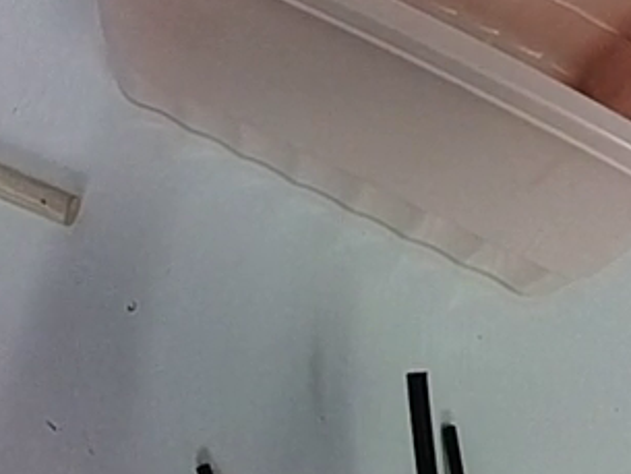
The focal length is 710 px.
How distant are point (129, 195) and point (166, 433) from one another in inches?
4.43

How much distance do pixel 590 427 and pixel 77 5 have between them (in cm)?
35.3

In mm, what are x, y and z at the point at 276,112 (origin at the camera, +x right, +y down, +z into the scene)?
(-17, -51, 286)

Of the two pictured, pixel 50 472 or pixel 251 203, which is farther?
pixel 251 203

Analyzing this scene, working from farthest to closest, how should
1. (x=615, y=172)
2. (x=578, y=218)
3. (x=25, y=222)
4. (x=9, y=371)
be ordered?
(x=25, y=222) > (x=9, y=371) > (x=578, y=218) > (x=615, y=172)

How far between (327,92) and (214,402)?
134 mm

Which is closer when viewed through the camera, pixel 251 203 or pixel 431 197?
pixel 431 197

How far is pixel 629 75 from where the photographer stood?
36.2 centimetres

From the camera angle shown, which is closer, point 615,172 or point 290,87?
point 615,172

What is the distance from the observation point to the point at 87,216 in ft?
1.04

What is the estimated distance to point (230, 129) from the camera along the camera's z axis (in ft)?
1.05

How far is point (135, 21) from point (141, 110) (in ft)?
0.25

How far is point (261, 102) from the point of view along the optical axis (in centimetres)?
28.3

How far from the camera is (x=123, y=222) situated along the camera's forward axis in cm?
31.8

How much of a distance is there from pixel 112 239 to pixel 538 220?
0.19m

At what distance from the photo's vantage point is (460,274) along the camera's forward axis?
1.098 ft

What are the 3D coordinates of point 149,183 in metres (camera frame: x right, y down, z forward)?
(-0.079, -0.025, 0.330)

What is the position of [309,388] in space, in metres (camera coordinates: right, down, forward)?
(-0.003, 0.064, 0.297)

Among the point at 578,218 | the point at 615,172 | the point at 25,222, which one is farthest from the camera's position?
the point at 25,222

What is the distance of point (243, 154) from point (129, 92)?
0.07 metres

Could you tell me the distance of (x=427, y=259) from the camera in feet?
1.10

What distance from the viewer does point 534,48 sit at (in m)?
0.39

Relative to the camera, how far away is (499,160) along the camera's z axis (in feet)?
0.80
